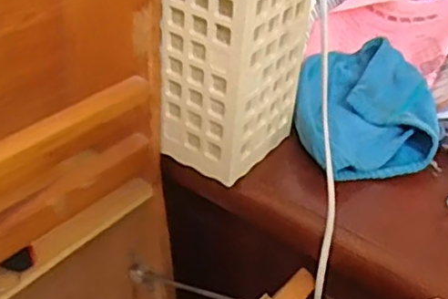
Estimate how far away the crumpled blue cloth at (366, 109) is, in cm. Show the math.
Edge pixels: (293, 119), (438, 119)
Actual span ≈ 13.7 cm
Span in pixels = 438 − 293 = 145 px
Focal length ≈ 620 px
Distance from the camera = focal length × actual span ÷ span in pixels = 620 × 13.7 ÷ 145 = 58.6 cm
